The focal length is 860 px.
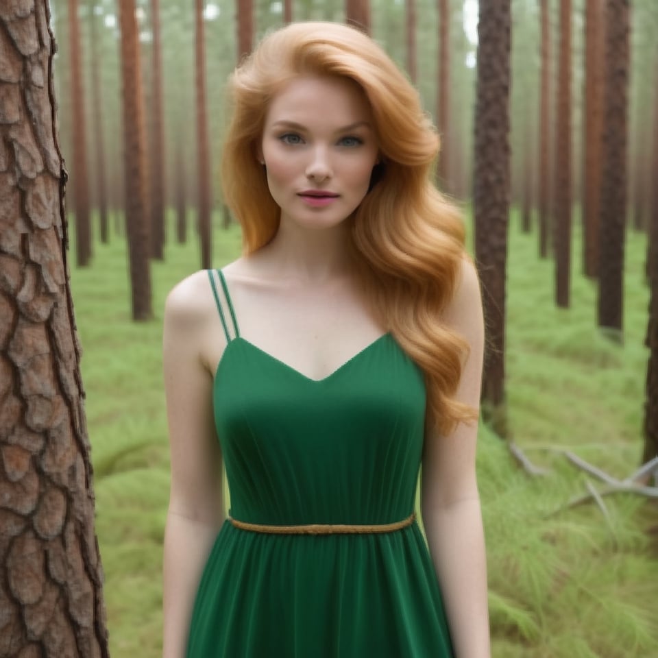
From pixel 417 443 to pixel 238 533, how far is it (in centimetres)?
41

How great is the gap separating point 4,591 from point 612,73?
26.3 feet

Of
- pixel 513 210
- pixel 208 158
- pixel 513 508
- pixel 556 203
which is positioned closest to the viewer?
pixel 513 508

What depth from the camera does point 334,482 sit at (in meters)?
1.66

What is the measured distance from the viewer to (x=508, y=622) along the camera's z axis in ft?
12.3

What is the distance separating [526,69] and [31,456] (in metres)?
23.1

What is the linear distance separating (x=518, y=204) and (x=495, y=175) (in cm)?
3548

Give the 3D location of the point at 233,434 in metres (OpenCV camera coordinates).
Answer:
(-0.18, 0.20, 1.65)

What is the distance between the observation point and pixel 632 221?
28062 millimetres

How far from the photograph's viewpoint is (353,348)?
1691mm

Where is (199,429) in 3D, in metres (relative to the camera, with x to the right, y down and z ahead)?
(-0.27, 0.21, 1.78)

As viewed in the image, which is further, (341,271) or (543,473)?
(543,473)

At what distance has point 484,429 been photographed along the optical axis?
5.42m

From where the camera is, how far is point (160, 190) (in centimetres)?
1565

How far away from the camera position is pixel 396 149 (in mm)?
1707

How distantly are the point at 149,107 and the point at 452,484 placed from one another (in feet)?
64.8

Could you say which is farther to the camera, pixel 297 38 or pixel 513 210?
pixel 513 210

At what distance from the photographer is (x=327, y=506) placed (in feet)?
5.51

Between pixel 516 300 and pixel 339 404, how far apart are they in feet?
34.9

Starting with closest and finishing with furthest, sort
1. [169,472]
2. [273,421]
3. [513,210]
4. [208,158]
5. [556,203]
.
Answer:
[273,421]
[169,472]
[556,203]
[208,158]
[513,210]

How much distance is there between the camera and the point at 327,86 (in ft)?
5.43

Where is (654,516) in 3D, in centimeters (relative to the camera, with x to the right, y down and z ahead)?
(167, 96, 438)

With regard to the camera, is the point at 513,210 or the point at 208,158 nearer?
the point at 208,158
